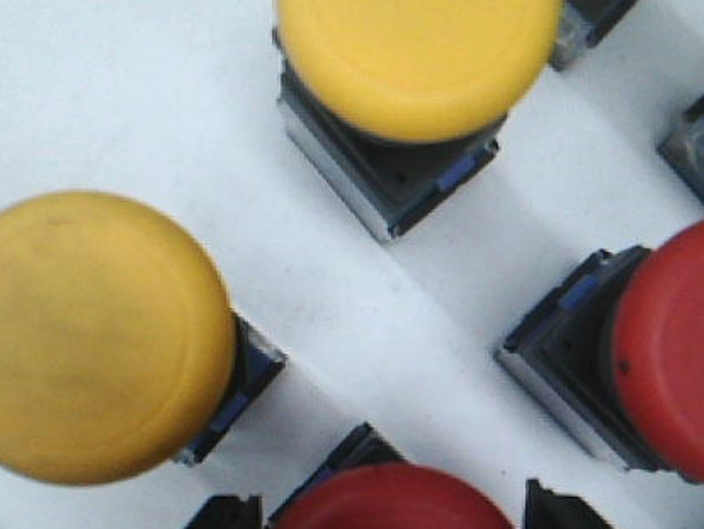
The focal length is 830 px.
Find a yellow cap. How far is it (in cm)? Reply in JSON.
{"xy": [84, 334], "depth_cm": 10.5}
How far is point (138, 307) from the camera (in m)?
0.106
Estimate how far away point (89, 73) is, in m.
0.182
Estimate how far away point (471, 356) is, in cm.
18.6
